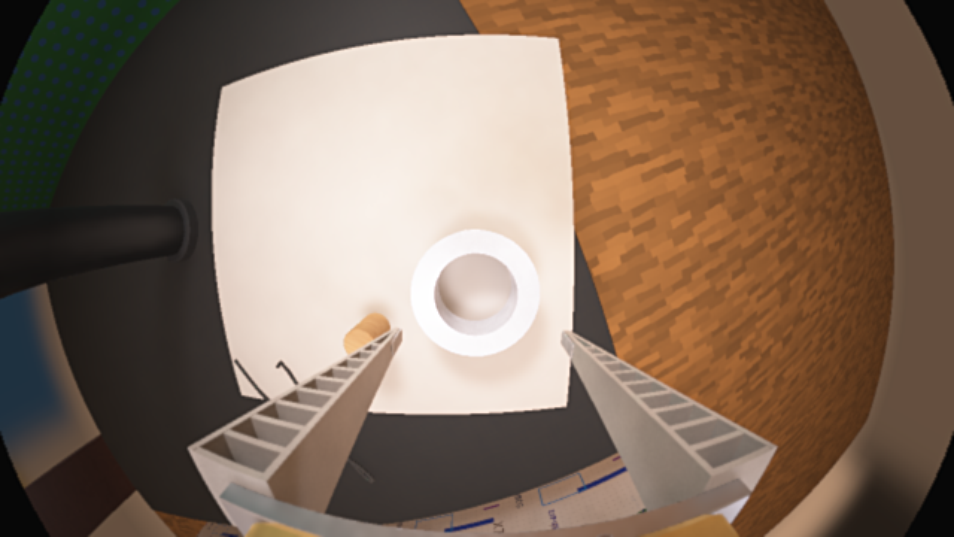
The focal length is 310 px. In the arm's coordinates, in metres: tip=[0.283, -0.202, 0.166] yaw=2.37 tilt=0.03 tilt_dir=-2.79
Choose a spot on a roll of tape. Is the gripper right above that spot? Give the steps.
Roll of tape: at (488, 328)
Going straight down, the gripper lands at: (476, 281)
Offset right in the picture ≈ 0.011 m
Offset up in the picture ≈ -0.040 m
Picture right, in the arm's axes = (cos(yaw), sin(yaw)) = (cos(2.37), sin(2.37)) = (-0.717, 0.697)
Picture up, in the arm's axes = (-sin(yaw), cos(yaw)) = (-0.697, -0.717)
Move = offset right * picture right + offset up * picture up = 0.011 * (-0.717, 0.697) + (-0.040) * (-0.697, -0.717) = (0.020, 0.036) m
New position = tip + move = (0.283, -0.202) + (0.020, 0.036) = (0.303, -0.166) m
Length of the move = sqrt(0.020^2 + 0.036^2) = 0.041 m
Lined up (within 0.02 m)? 0.041 >= 0.02, so no
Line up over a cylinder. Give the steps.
Cylinder: at (365, 331)
Going straight down, the gripper lands at: (476, 281)
Offset right in the picture ≈ -0.101 m
Offset up in the picture ≈ -0.038 m
Picture right, in the arm's axes = (cos(yaw), sin(yaw)) = (cos(2.37), sin(2.37)) = (-0.717, 0.697)
Picture up, in the arm's axes = (-sin(yaw), cos(yaw)) = (-0.697, -0.717)
Move = offset right * picture right + offset up * picture up = -0.101 * (-0.717, 0.697) + (-0.038) * (-0.697, -0.717) = (0.099, -0.043) m
New position = tip + move = (0.283, -0.202) + (0.099, -0.043) = (0.382, -0.245) m
Length of the move = sqrt(0.099^2 + (-0.043)^2) = 0.108 m
Lined up already (within 0.02 m)? 0.108 >= 0.02, so no
